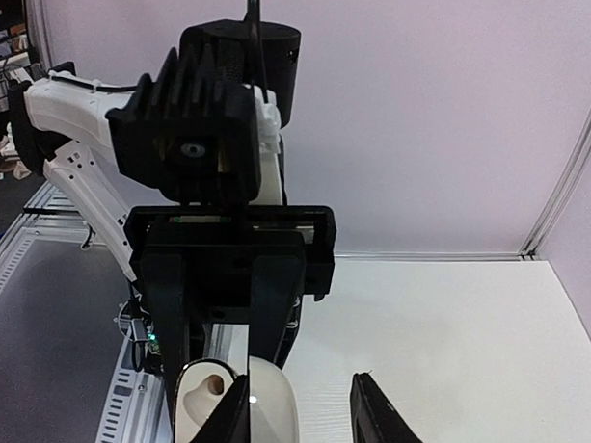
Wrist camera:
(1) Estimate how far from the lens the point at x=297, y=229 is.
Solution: 14.9cm
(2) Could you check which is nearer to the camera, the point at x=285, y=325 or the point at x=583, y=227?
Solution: the point at x=285, y=325
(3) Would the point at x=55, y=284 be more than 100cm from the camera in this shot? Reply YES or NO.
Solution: NO
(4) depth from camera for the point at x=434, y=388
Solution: 41.7cm
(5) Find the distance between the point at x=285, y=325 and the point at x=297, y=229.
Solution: 4.6cm
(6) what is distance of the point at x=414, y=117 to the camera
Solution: 49.4cm
